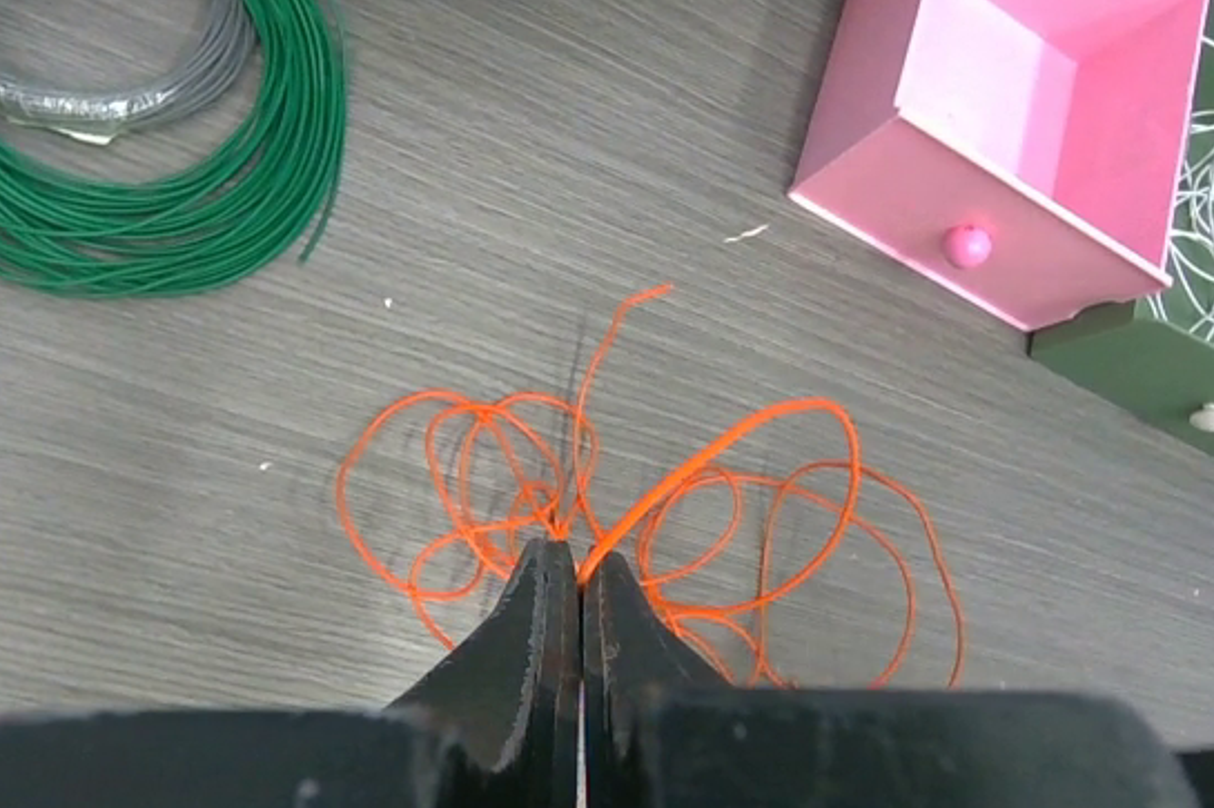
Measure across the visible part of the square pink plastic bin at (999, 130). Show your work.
Physical size ~ 16.4 cm
Edge pixels: (821, 91), (1183, 142)
Apparent size = sqrt((1183 - 821)**2 + (142 - 91)**2) = 366 px
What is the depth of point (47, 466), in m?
0.268
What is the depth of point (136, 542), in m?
0.274
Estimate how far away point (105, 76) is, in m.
0.285
